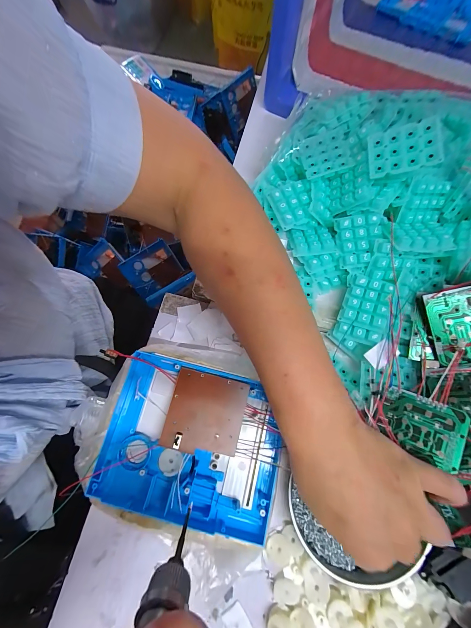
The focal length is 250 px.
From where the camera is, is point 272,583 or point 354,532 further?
point 272,583

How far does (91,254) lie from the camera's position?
0.659 meters

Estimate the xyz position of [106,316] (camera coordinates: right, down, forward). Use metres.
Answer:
(-0.192, 0.004, 0.366)

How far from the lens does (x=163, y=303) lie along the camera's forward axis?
1.015 ft

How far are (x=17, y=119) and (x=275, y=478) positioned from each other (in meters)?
0.304

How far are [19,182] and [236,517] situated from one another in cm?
29.1

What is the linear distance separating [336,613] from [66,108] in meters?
0.427

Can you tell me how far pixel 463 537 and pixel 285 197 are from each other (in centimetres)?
35.1

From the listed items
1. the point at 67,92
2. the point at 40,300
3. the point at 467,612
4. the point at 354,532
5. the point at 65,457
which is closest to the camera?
the point at 67,92

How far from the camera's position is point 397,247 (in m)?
0.257

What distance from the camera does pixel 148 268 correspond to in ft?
2.124

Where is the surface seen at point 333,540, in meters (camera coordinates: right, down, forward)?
(0.093, 0.216, 0.235)

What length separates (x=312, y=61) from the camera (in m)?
0.362

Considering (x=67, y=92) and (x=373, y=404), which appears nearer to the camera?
(x=67, y=92)

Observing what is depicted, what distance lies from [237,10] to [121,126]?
125.7 cm

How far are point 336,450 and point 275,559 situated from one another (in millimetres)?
168

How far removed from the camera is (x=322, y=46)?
34.0 centimetres

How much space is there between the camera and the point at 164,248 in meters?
0.627

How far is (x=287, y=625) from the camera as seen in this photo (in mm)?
224

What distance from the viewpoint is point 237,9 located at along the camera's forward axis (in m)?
0.901

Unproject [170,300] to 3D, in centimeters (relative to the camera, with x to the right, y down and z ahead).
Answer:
(-8.2, -1.6, 31.0)

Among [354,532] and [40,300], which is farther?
[40,300]

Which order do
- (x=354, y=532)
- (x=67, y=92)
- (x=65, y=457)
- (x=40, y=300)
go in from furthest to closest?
(x=65, y=457) > (x=40, y=300) > (x=354, y=532) > (x=67, y=92)
